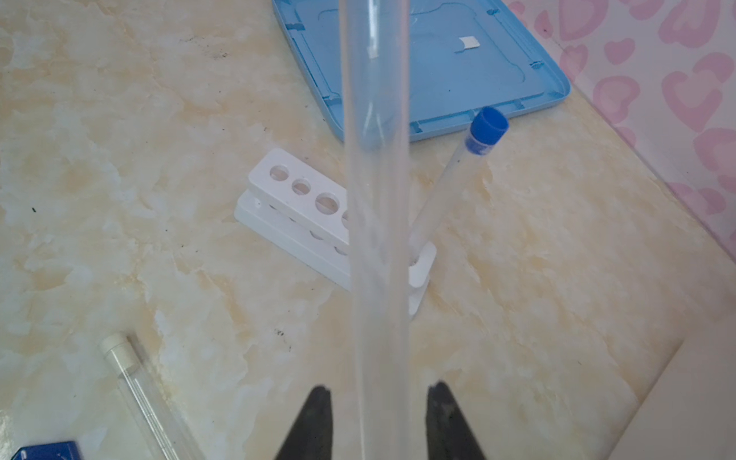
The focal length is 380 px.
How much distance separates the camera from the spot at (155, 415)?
Roughly 240 millimeters.
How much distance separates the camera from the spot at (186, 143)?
Roughly 323 millimeters.
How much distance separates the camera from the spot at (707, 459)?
Roughly 205 millimeters.
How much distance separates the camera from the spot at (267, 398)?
Roughly 257 millimeters.
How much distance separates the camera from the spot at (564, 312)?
Roughly 338 millimeters.
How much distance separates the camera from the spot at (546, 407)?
Roughly 298 millimeters.
